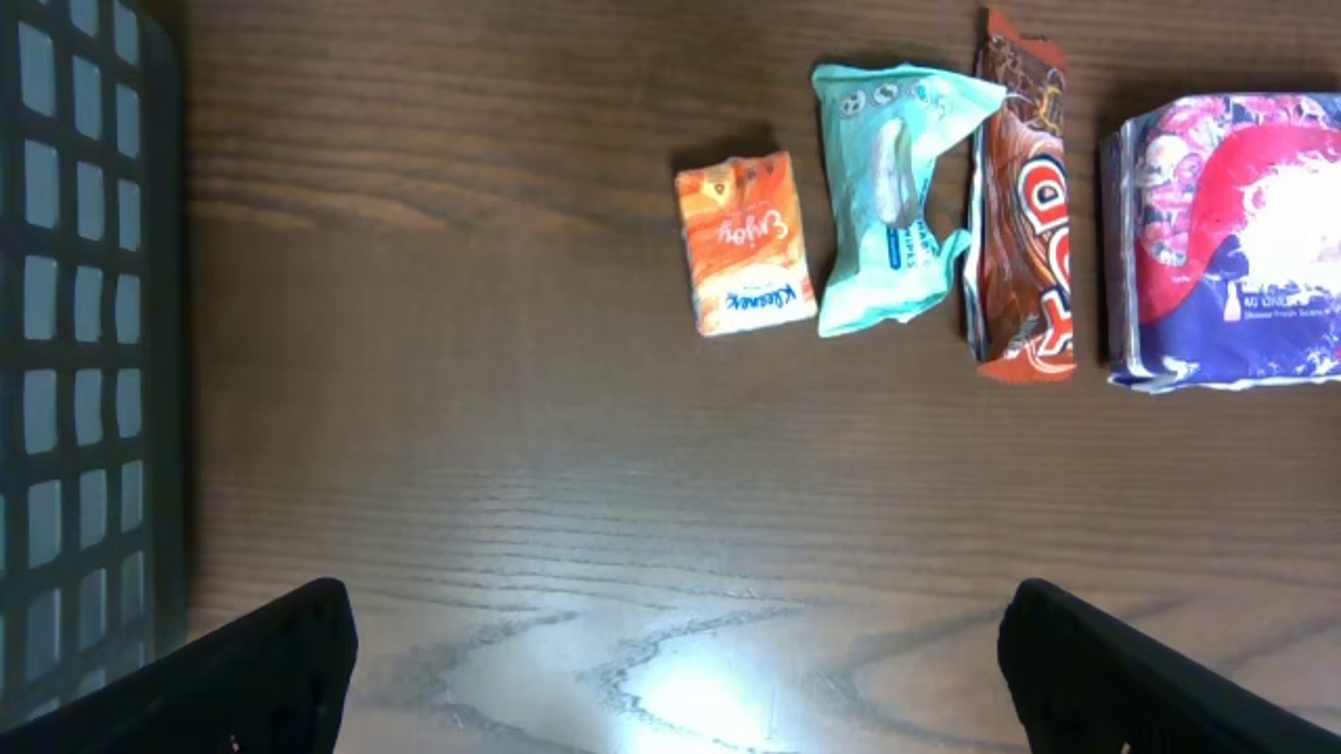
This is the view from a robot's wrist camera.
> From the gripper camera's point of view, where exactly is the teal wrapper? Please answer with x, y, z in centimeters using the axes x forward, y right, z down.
[28.5, 9.5, -11.2]
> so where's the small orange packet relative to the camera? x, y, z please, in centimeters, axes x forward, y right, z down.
[29.5, 2.7, -7.9]
